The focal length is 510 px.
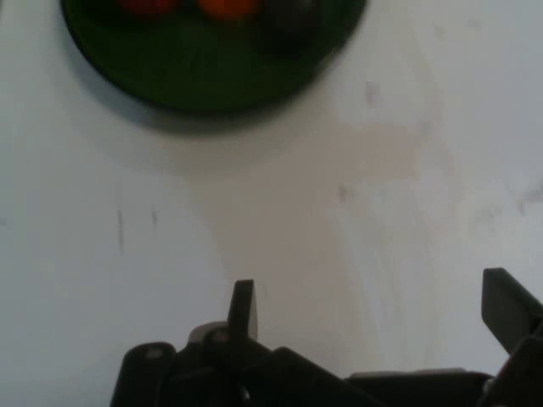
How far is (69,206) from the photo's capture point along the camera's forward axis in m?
0.357

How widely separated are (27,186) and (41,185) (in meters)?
0.010

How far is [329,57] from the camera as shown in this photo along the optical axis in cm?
34.8

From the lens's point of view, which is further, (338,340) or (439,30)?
(439,30)

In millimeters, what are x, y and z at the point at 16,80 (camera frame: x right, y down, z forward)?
(-186, -90, 378)

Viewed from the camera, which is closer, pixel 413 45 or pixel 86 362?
pixel 86 362

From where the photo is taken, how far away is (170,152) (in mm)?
363

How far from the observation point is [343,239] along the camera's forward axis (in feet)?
1.137

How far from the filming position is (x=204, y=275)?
34.4cm

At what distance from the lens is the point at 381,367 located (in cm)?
33.0

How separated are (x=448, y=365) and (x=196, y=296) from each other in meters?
0.168

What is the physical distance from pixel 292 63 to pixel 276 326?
0.602ft

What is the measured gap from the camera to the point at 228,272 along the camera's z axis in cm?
34.4

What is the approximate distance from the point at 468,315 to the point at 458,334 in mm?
14

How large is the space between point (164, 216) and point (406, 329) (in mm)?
178

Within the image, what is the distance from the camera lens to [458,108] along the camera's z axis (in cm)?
36.4

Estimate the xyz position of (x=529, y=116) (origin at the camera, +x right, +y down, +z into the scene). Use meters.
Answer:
(0.179, -0.060, 0.361)

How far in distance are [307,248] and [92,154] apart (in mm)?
166

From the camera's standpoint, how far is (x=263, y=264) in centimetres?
34.5

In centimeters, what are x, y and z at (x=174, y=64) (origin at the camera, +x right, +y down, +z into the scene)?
(-7.0, -10.0, 37.1)
